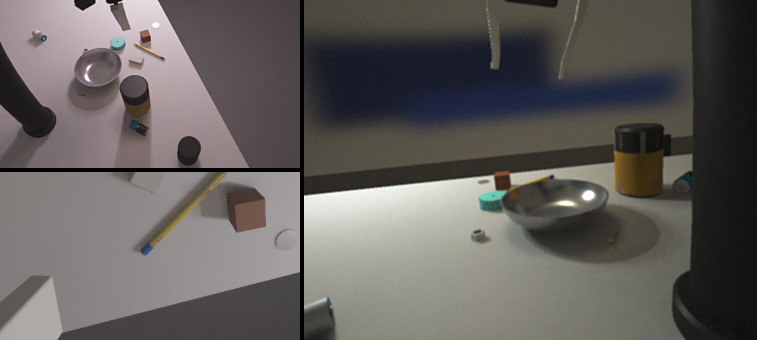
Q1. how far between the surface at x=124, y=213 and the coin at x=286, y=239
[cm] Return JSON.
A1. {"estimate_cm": 17.3}

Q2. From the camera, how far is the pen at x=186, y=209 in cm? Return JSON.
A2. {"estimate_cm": 30.1}

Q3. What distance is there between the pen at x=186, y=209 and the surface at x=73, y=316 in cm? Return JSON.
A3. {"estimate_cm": 16.7}

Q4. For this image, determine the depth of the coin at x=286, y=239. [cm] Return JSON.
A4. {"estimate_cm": 33.2}

